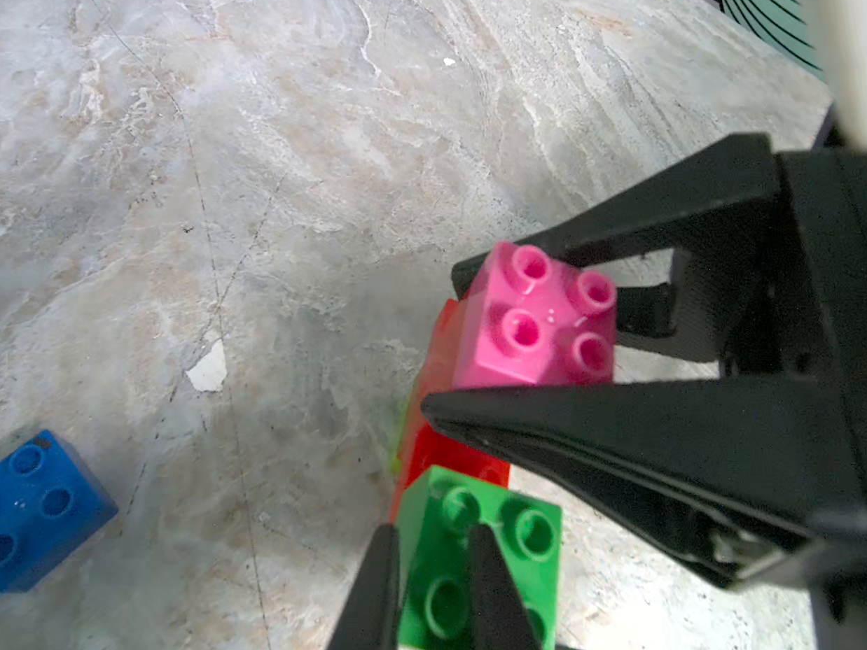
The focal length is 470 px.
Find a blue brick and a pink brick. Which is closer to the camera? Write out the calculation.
Blue brick: at (23, 516), depth ≈ 14.0 cm
Pink brick: at (541, 306), depth ≈ 10.2 cm
Comparison: 10.2 < 14.0
Closer to the camera: pink brick
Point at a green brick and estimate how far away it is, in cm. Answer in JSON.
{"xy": [452, 502], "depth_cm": 9.4}
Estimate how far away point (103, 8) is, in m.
0.274
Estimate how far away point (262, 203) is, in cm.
23.5
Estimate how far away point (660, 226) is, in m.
0.100
